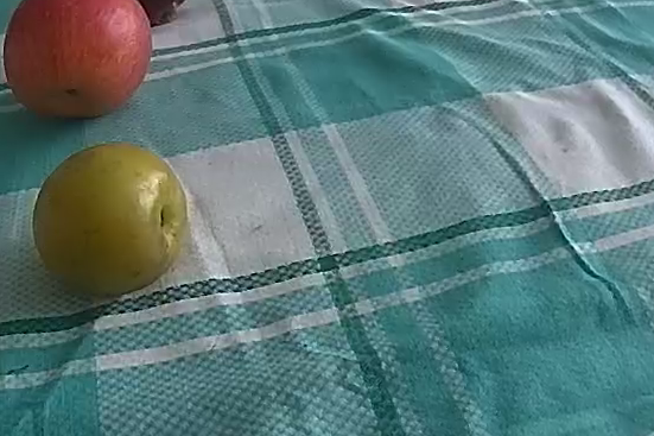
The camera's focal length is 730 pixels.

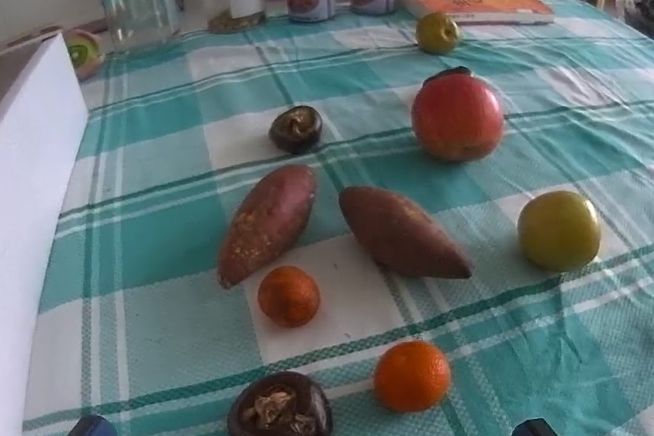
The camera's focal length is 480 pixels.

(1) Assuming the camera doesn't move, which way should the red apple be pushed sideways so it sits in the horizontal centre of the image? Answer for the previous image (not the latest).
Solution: right
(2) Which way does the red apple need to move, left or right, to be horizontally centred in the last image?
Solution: left
